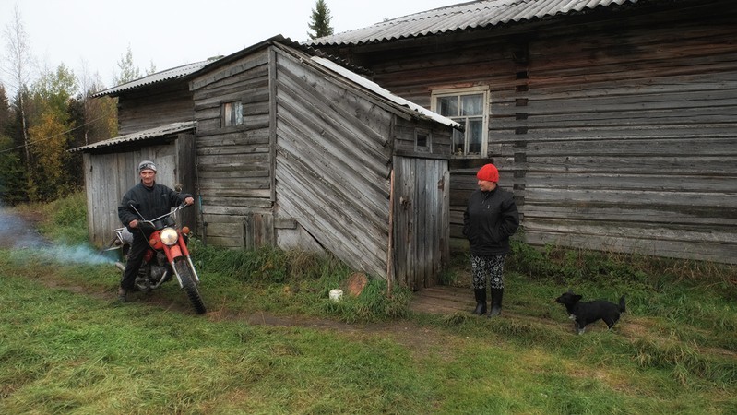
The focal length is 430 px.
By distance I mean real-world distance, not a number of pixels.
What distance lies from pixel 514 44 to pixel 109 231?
30.5 feet

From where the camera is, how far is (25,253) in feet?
29.1

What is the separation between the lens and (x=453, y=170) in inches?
326

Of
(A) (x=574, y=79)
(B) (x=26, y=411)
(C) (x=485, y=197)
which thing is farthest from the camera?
(A) (x=574, y=79)

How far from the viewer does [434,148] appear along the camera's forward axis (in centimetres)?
671

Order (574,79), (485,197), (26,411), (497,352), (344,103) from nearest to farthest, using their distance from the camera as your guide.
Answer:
(26,411) < (497,352) < (485,197) < (344,103) < (574,79)

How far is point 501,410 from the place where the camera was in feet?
10.1

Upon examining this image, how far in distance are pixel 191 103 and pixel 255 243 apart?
26.6ft

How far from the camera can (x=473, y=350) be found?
421 centimetres

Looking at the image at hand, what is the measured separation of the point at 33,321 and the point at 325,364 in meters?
3.40

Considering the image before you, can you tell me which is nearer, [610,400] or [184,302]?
[610,400]

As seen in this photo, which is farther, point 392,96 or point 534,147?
point 534,147

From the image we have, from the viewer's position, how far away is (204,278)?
22.2 feet

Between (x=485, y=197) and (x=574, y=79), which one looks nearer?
(x=485, y=197)

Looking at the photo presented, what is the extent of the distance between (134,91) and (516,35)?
1294 cm

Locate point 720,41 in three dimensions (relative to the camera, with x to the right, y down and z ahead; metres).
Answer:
(5.12, -2.41, 6.23)

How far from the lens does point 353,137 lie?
20.0ft

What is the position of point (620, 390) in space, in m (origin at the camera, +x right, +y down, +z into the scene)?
(2.03, 1.47, 3.45)

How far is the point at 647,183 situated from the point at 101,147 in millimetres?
10324

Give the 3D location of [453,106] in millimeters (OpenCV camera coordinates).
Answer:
(1701, -2024, 8586)

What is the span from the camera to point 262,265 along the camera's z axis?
6.82 metres

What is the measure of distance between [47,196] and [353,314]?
21.5m

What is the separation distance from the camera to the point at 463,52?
27.0ft
